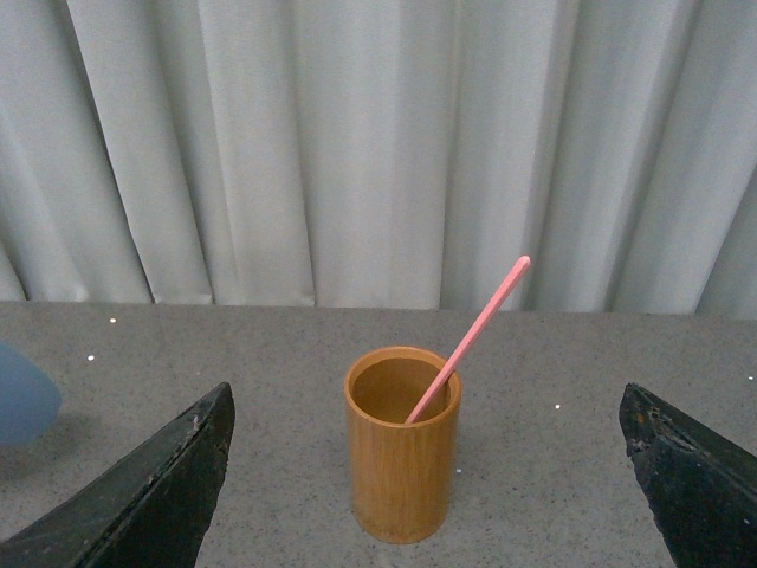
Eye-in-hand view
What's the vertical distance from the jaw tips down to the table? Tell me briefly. The drop is 28.2 centimetres.
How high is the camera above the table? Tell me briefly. It's 35.4 centimetres up.
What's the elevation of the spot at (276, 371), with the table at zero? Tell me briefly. It's 0.0 centimetres up.
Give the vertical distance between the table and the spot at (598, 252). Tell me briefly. Its height is 7.9 centimetres.
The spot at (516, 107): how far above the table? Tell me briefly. It's 25.6 centimetres up.
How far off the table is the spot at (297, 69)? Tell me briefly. It's 29.3 centimetres up.
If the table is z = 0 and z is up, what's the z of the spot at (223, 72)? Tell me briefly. Its height is 29.4 centimetres.
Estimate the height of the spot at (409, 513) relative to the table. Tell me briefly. Its height is 4.0 centimetres.
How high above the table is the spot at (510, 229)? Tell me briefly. It's 11.3 centimetres up.
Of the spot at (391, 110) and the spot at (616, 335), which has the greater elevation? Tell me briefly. The spot at (391, 110) is higher.
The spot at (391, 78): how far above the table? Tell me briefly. Its height is 28.7 centimetres.
